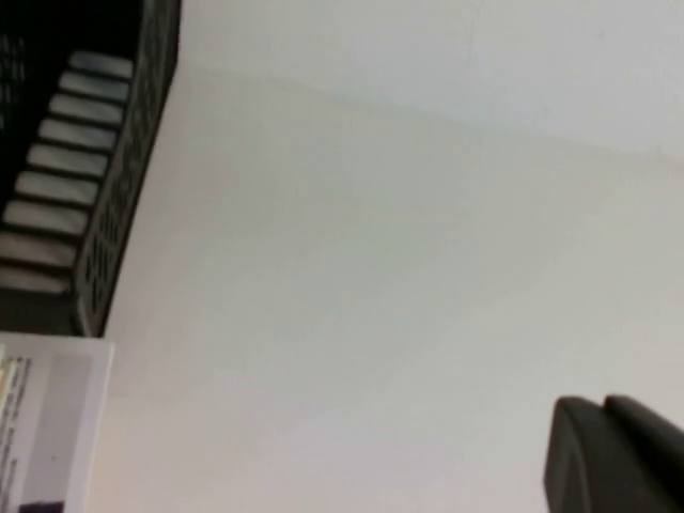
Query: How far is the surface at (633, 254) to the surface at (177, 379), in mm? Answer in a sentence.
Result: My estimate is 376 millimetres.
Query: How far does the surface at (182, 372) lie from the point of view of this shot, in mm? Tell me briefly.
Result: 392 millimetres.
Query: Range to the surface at (177, 379), in mm? Tell me briefly.
Result: Maybe 389 millimetres.
Query: does the surface at (633, 254) sit closer to the lens than the surface at (439, 485) does
Yes or no?
Result: no
Query: Estimate, in the real 3D scene, the distance from the surface at (439, 485) to the surface at (182, 372). (in mm) Answer in a sentence.
Result: They're about 170 millimetres apart.
Query: does the surface at (355, 407) sit further than 200 millimetres away from the lens
Yes or no?
Result: yes
